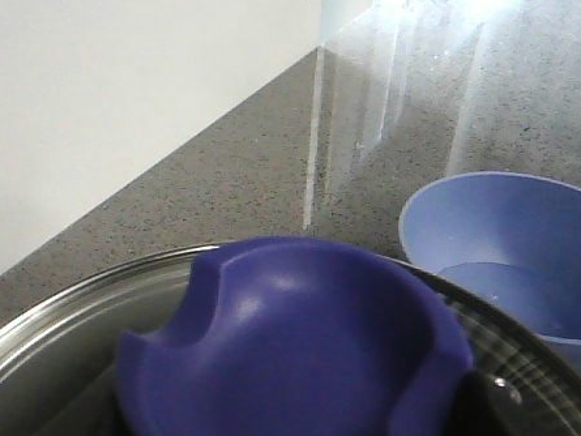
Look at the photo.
1. Is the blue handle at (293, 372) less than 58 mm away from where the picture was taken?
No
2. Quick one: depth of the spot at (129, 350)? Roughly is fine.
109 mm
3. distance from camera to the spot at (153, 244)? Roughly is fine.
428 mm
4. How far back from the lens is the spot at (333, 435)? Roughly is fine.
107 mm
5. Please determine whether the spot at (200, 124) is closer to the camera than the spot at (165, 360).
No
